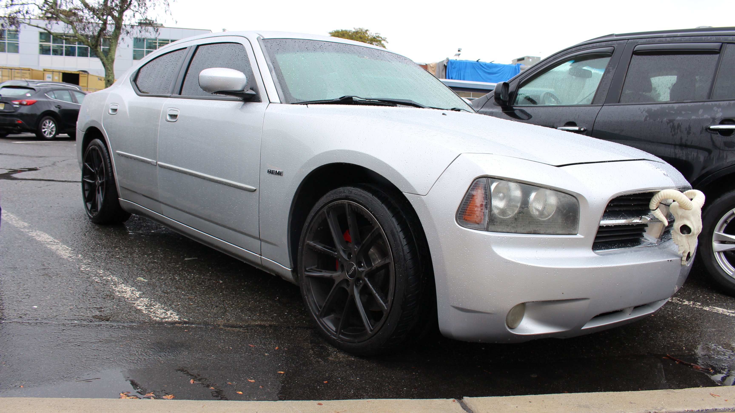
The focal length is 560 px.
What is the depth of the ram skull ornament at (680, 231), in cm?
230.3
